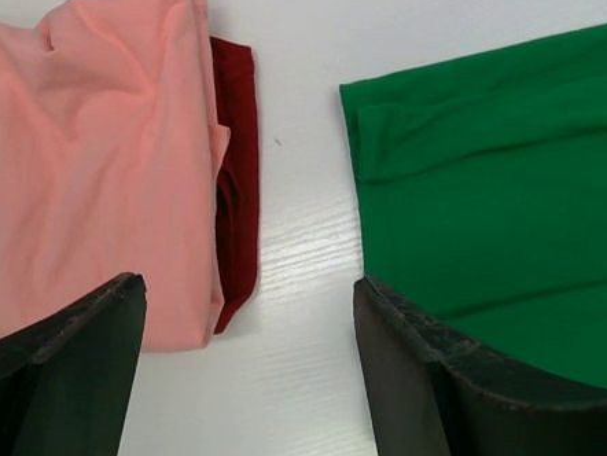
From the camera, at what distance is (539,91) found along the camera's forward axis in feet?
1.133

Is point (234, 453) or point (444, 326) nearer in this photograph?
point (444, 326)

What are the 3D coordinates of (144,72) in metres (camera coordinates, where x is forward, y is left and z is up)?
(0.343, 0.104, 0.102)

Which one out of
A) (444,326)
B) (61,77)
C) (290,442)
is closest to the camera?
(444,326)

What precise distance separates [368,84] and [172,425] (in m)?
0.273

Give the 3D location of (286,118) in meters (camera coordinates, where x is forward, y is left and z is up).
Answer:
(0.375, 0.012, 0.076)

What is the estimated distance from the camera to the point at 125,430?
381 mm

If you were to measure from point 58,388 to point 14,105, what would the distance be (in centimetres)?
32.5

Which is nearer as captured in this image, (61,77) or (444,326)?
(444,326)

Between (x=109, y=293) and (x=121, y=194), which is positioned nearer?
(x=109, y=293)

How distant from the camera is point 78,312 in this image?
11.0 centimetres

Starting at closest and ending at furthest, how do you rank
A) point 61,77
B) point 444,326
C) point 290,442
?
point 444,326, point 61,77, point 290,442

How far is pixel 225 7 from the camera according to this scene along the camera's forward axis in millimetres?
387

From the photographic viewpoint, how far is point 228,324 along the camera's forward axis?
373 millimetres

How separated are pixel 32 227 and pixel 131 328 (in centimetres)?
24.9

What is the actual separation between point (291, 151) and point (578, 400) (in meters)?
0.320

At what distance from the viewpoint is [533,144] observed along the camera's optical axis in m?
0.347

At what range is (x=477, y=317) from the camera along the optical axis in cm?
34.7

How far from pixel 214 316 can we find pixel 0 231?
6.16 inches

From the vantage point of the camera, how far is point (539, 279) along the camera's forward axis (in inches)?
13.50

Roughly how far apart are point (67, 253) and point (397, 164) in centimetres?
22.3

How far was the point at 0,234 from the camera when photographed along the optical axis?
0.345 metres

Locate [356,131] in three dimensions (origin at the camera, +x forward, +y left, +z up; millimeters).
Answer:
(360, -35, 64)
